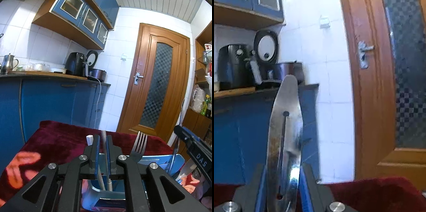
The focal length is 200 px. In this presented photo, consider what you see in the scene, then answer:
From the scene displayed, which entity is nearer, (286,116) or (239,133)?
(286,116)

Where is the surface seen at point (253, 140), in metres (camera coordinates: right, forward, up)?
(-0.314, 0.911, -0.166)

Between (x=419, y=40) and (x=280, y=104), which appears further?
(x=419, y=40)

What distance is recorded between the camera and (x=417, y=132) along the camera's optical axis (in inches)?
47.88

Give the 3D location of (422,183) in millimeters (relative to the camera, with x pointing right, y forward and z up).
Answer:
(754, 1209, -521)

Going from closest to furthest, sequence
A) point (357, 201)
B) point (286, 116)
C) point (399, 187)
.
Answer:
point (286, 116), point (357, 201), point (399, 187)

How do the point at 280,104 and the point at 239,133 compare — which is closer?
the point at 280,104

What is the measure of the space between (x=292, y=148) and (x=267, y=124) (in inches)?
36.12

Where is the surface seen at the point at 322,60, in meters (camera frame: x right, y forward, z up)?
(0.026, 1.440, 0.331)

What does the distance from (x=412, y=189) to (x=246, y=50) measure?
1.10 meters

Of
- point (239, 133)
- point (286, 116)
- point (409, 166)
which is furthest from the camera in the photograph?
point (409, 166)

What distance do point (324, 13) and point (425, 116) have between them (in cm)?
99.6

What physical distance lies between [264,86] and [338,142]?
0.69 m

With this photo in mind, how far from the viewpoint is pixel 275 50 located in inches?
59.88

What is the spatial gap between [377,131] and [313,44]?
76.7 centimetres

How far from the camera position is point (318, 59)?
1.45 metres

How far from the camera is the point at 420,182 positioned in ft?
3.99

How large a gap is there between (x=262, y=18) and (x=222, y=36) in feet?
1.05

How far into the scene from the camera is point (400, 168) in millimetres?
1270

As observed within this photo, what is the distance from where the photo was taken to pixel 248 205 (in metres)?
0.07

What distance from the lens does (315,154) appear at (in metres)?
1.50

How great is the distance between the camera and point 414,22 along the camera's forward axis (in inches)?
44.10

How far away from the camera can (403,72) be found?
47.44 inches
